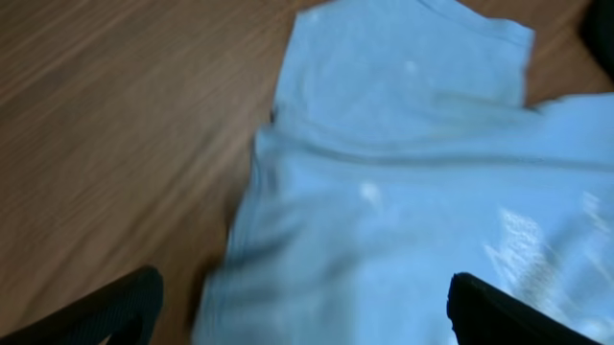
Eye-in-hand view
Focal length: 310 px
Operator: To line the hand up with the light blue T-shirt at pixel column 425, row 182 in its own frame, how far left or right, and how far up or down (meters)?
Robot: Right by 0.093 meters; down by 0.042 meters
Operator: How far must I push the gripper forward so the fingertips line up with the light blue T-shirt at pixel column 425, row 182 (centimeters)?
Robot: Approx. 14.7 centimeters
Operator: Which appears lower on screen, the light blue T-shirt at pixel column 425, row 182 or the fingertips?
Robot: The fingertips
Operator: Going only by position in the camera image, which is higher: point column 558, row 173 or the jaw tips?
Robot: Point column 558, row 173
